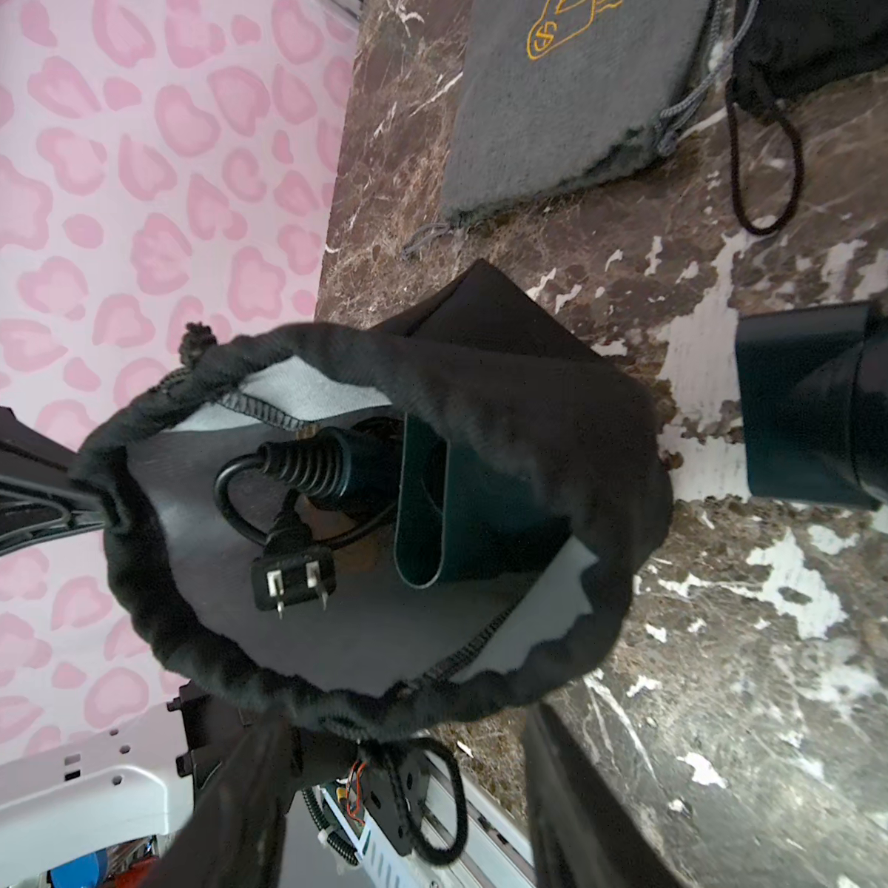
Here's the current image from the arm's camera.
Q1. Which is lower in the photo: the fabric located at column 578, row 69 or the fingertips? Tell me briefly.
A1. The fingertips are lower in the photo.

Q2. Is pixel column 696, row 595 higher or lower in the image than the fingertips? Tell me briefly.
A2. Pixel column 696, row 595 is higher in the image.

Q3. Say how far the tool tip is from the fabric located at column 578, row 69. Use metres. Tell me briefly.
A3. Estimated at 0.378 meters.

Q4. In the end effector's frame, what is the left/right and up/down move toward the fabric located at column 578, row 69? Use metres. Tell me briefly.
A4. It's 0.111 meters right and 0.148 meters up.

